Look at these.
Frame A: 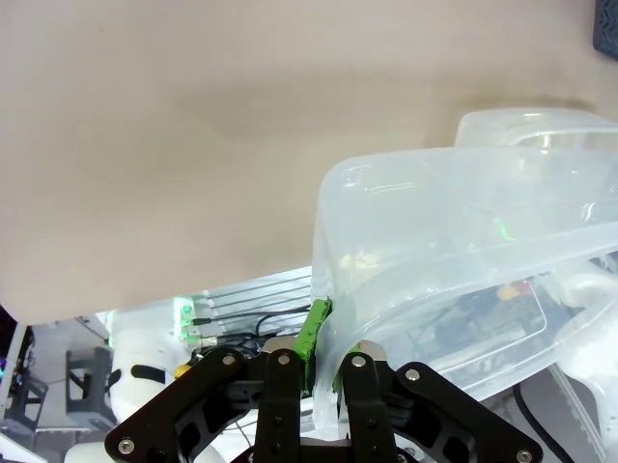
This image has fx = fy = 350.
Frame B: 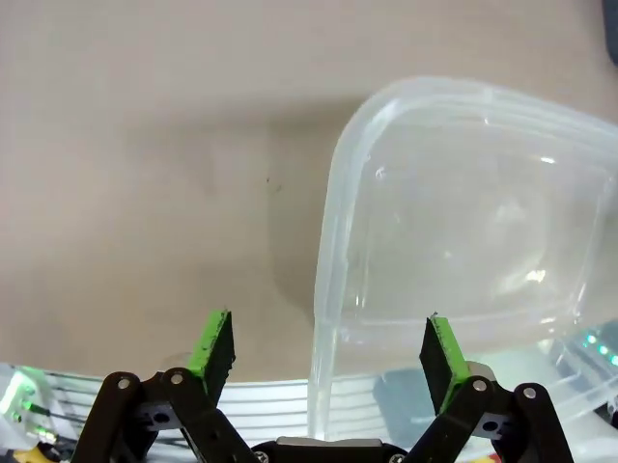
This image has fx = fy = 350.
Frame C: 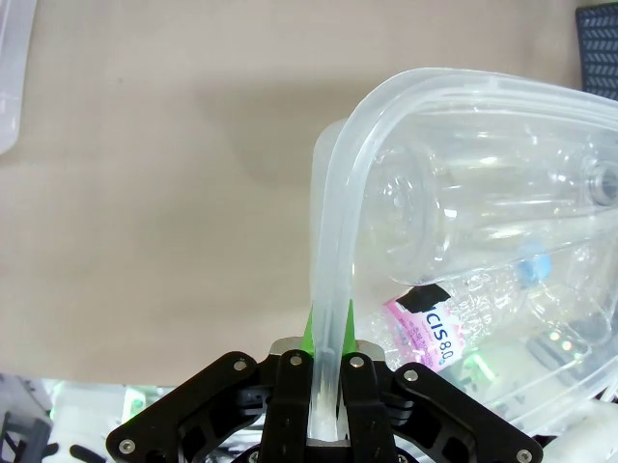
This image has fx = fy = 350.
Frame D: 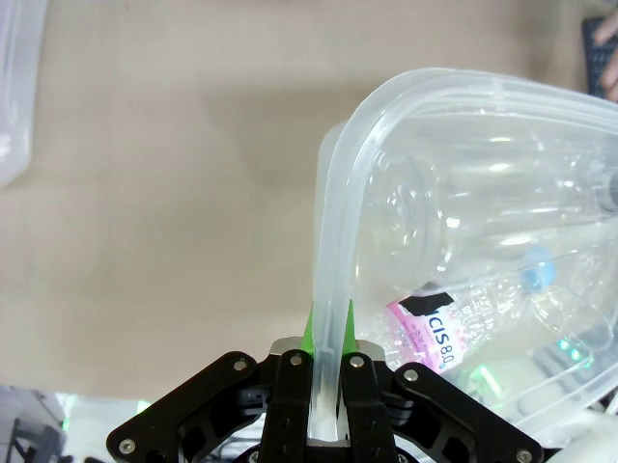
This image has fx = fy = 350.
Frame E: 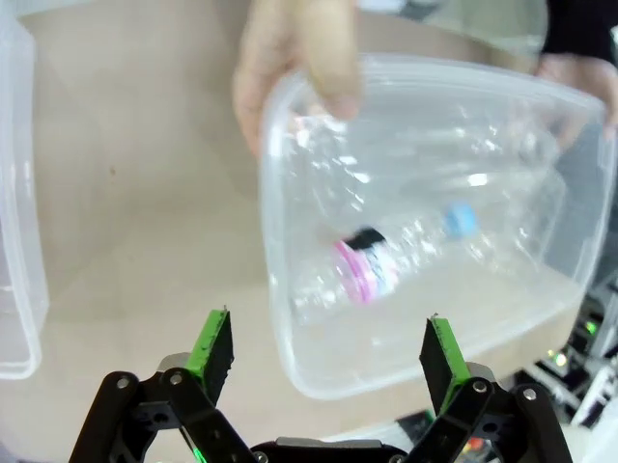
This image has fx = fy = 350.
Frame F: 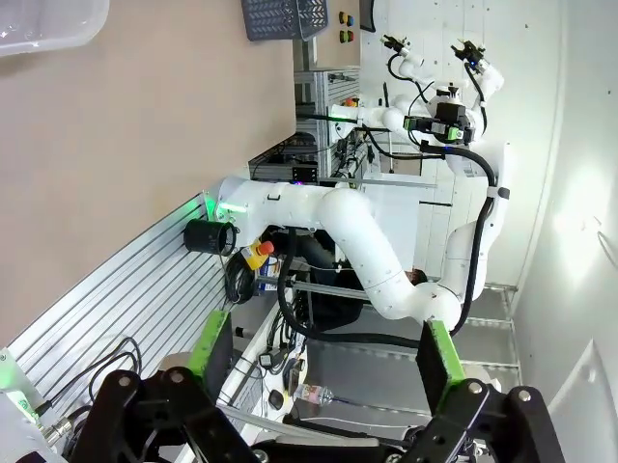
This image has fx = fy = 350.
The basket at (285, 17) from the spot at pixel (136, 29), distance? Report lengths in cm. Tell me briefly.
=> It's about 32.6 cm.
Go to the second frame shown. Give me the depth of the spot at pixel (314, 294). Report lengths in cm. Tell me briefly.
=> Depth: 23.5 cm.
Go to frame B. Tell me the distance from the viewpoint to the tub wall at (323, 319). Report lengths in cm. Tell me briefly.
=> About 24.2 cm.
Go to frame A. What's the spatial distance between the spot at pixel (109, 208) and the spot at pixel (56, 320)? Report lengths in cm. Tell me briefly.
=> Around 24.2 cm.
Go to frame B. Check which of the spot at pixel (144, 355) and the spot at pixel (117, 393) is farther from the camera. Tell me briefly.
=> The spot at pixel (144, 355).
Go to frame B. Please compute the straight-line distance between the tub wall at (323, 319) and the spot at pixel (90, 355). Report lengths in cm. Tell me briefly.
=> 18.8 cm or so.
